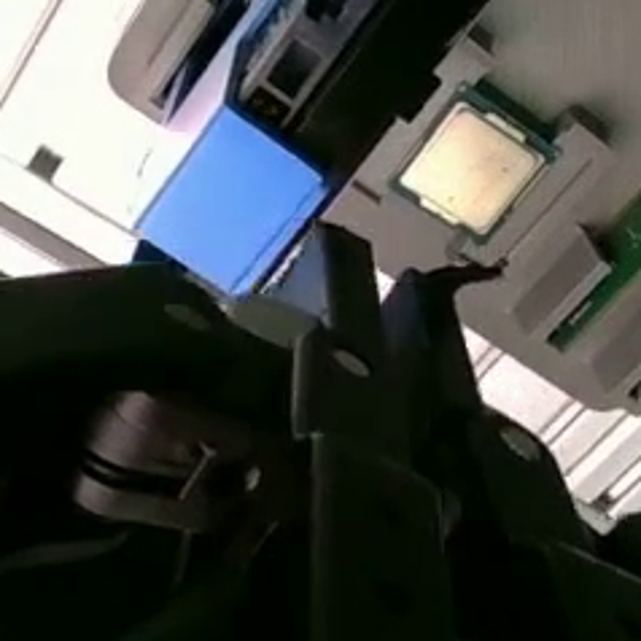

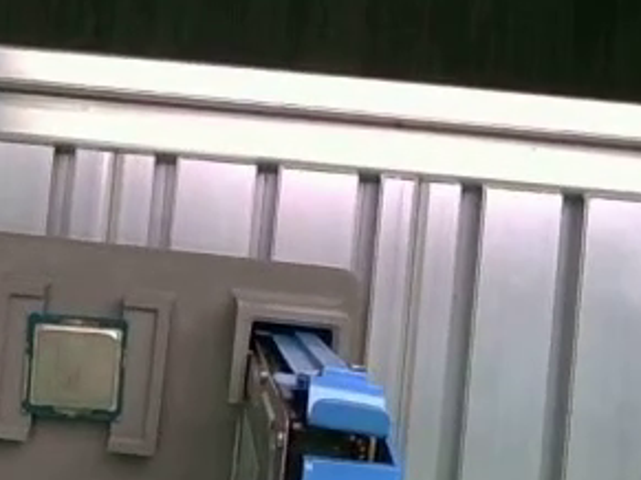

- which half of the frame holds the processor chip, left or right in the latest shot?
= left
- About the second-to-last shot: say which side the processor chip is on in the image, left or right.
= right
